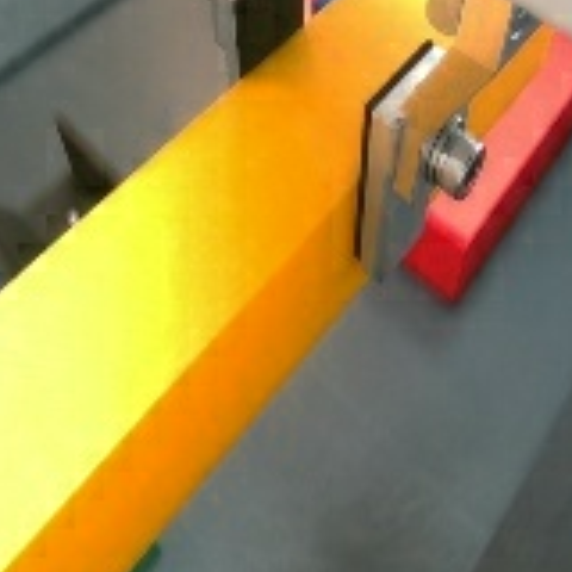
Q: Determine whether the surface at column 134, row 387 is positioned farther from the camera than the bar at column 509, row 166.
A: Nope
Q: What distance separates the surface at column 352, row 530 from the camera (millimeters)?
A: 334 millimeters
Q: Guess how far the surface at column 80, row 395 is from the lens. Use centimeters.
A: 10.8 centimeters
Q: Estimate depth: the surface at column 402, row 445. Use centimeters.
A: 35.8 centimeters
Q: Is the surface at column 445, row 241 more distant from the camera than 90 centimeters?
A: Nope
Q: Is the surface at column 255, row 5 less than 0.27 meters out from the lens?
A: Yep
